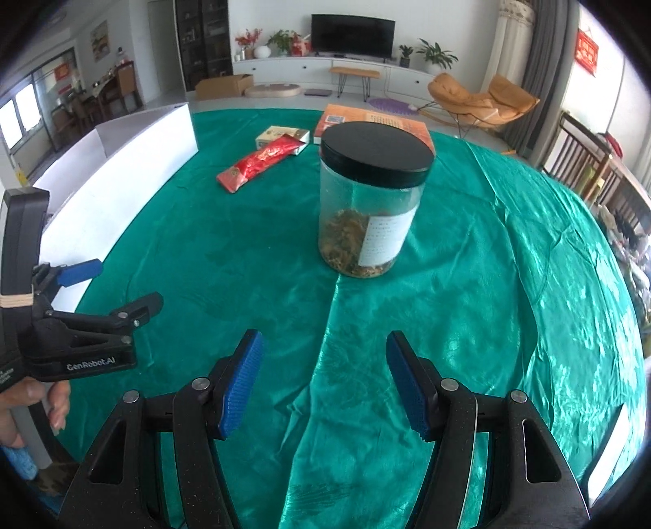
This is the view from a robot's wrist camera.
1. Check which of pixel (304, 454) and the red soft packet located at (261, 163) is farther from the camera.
the red soft packet located at (261, 163)
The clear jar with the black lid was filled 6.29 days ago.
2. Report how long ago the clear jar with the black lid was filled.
The jar was filled 6.29 days ago.
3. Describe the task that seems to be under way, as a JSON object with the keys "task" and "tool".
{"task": "handling items on a covered table", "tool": "hand-held grippers"}
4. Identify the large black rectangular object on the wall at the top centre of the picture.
It is a flat-screen television.
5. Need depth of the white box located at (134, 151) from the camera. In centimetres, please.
24.6 cm
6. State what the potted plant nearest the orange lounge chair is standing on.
The white TV cabinet
